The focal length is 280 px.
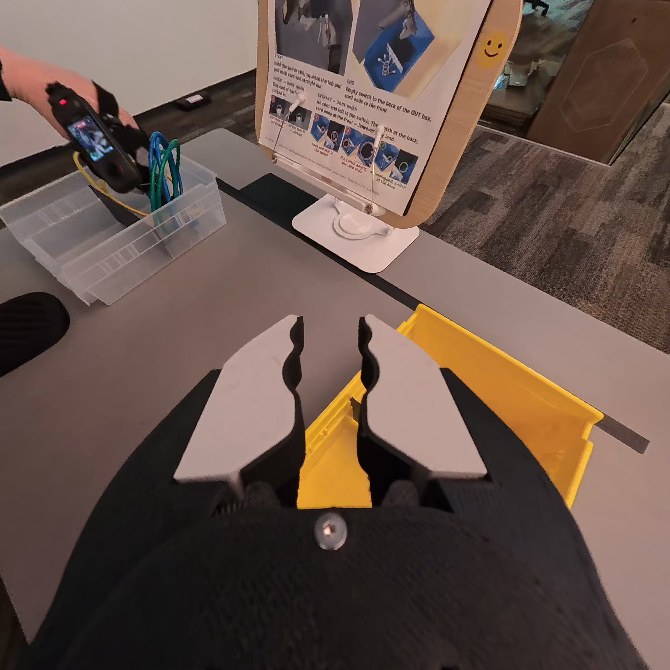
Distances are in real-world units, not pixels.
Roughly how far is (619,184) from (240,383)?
2.748 m

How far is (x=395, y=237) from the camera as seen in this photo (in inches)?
21.74

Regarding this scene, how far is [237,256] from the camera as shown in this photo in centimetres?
53.6

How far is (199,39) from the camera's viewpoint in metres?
2.370

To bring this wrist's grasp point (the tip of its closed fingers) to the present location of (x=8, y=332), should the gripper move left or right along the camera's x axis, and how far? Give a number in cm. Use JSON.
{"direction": "left", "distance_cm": 49.9}

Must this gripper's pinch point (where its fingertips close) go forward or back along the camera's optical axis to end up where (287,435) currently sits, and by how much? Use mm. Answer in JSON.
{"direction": "back", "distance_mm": 73}

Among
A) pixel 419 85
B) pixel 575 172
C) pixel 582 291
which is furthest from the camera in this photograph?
pixel 575 172

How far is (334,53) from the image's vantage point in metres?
0.341

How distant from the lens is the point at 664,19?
4.717 feet

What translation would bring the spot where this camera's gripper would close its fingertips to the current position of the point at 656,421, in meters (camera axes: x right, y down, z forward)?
(0.430, 0.121, 0.229)

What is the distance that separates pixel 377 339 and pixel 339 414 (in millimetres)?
220

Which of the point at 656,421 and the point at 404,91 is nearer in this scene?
the point at 404,91

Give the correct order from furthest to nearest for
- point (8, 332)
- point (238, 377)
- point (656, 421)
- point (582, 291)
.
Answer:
point (582, 291)
point (8, 332)
point (656, 421)
point (238, 377)

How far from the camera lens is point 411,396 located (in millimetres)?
84

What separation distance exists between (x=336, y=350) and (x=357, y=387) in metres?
0.129

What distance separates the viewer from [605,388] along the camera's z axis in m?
0.398

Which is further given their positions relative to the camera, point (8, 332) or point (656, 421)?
point (8, 332)

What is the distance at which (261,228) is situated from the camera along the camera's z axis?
0.574 meters

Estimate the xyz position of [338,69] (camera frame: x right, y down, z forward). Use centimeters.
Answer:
(0.5, -32.8, 34.7)

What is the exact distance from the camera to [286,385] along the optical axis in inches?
3.51

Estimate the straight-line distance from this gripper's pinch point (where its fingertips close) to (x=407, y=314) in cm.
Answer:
34.4

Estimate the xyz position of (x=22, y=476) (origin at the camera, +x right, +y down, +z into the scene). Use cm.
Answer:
(-38.6, 17.5, 34.7)

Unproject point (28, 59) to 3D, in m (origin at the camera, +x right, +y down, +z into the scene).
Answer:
(-0.404, -0.363, 0.371)

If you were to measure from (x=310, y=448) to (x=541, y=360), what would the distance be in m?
0.367

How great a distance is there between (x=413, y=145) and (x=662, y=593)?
548 mm

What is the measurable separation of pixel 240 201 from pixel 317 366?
0.437 m

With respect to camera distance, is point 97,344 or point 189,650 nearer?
point 189,650
